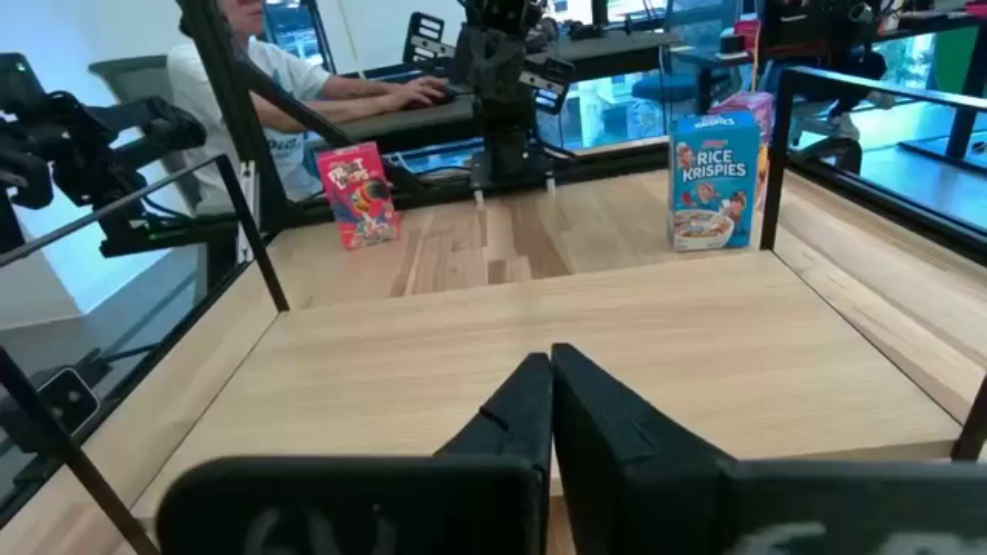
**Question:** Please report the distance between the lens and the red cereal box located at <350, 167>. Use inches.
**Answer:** About 23.9 in

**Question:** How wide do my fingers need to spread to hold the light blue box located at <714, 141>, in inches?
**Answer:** About 3.1 in

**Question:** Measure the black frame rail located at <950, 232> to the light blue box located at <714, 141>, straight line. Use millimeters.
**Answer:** About 225 mm

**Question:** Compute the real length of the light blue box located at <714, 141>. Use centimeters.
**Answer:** About 12.7 cm

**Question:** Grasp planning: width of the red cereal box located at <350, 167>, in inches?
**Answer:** About 2.9 in

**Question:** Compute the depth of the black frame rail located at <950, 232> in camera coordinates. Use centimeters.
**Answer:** About 44.3 cm

